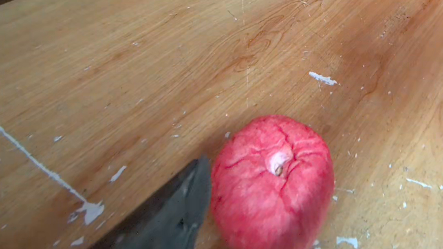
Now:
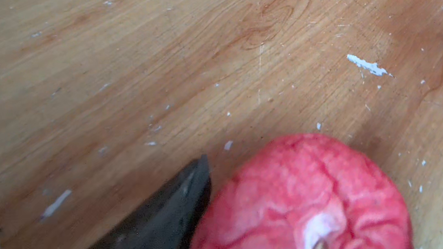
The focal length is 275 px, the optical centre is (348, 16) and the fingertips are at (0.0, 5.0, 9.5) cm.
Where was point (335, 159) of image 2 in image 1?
[287, 124]
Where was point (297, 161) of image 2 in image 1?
[265, 127]
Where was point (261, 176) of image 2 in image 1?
[246, 134]
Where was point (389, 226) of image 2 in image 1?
[315, 155]
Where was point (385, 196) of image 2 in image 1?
[314, 141]
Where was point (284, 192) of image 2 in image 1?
[259, 141]
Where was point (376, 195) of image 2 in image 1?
[309, 141]
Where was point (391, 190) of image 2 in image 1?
[318, 139]
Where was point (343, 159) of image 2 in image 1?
[291, 124]
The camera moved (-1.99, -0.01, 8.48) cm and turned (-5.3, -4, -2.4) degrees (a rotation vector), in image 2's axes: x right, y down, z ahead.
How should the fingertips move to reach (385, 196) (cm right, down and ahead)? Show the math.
In image 1: (314, 141)
Lens distortion: small
Corrected for the turn = (314, 141) rotated by (5.3, 4, 2.4) degrees = (330, 110)
Shift in y = 110 - 196 = -86 px
Pixels from centre = 110 - 16 = 94 px
Depth = (focal length * move down - pixels from centre * move ahead) / shift = (275 * (-0.01) - 94 * 8.48) / (-86) = (-2.75 - 797.12) / (-86) = -799.87 / (-86) = 9.3 cm
Right of the camera ≈ 1.2 cm
Down from the camera ≈ 5.7 cm
From the fingertips = (right, down, depth) - fingertips = (1.2, 5.7, 9.3) - (0.0, 5.0, 9.5) = (1.2, 0.7, -0.2) cm
Is that point where the fingertips would close? yes
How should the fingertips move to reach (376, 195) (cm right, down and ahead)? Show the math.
In image 1: (309, 141)
Lens distortion: small
Corrected for the turn = (309, 141) rotated by (5.3, 4, 2.4) degrees = (325, 109)
Shift in y = 109 - 195 = -86 px
Pixels from centre = 109 - 16 = 93 px
Depth = (focal length * move down - pixels from centre * move ahead) / shift = (275 * (-0.01) - 93 * 8.48) / (-86) = (-2.75 - 788.64) / (-86) = -791.39 / (-86) = 9.2 cm
Right of the camera ≈ 0.9 cm
Down from the camera ≈ 5.6 cm
From the fingertips = (right, down, depth) - fingertips = (0.9, 5.6, 9.2) - (0.0, 5.0, 9.5) = (0.9, 0.6, -0.3) cm
Is that point where the fingertips would close? yes
